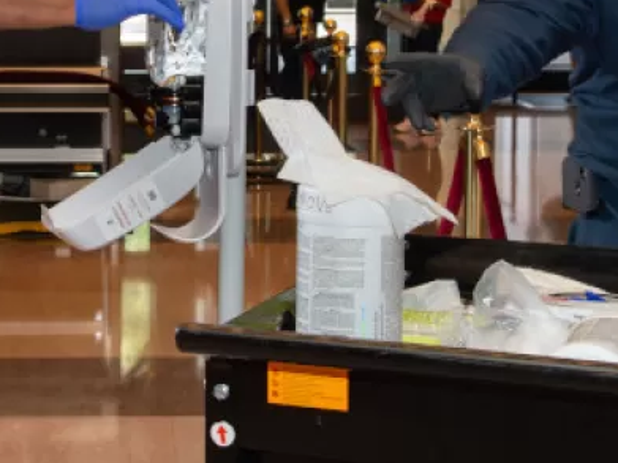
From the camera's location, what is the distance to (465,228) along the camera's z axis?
407 centimetres

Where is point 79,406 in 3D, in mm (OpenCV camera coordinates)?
(-631, 483, 4276)

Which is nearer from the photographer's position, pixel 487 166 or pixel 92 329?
pixel 487 166

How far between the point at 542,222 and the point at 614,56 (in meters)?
4.85

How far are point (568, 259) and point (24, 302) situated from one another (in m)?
3.70

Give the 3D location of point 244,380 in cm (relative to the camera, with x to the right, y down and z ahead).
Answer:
(-7, 16, 167)

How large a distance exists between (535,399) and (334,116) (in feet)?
19.5

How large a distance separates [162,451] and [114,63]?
4064mm

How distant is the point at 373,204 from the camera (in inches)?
63.6

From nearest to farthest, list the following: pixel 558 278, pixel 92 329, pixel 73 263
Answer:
pixel 558 278, pixel 92 329, pixel 73 263

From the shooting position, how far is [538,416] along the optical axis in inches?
61.4

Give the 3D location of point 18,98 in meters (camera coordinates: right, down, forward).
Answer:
(-1.24, -0.56, 6.50)

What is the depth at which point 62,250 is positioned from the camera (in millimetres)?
6532

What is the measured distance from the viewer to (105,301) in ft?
18.3

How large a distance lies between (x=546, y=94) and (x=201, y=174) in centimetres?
1153

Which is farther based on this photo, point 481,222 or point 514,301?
point 481,222

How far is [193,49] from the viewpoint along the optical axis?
1.84 m

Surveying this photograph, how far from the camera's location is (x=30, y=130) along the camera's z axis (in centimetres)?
658

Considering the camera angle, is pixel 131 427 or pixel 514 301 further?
pixel 131 427

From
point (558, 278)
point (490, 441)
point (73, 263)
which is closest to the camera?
point (490, 441)

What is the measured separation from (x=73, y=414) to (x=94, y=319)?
112 centimetres

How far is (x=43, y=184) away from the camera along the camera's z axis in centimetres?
738

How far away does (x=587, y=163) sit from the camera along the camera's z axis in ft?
7.94
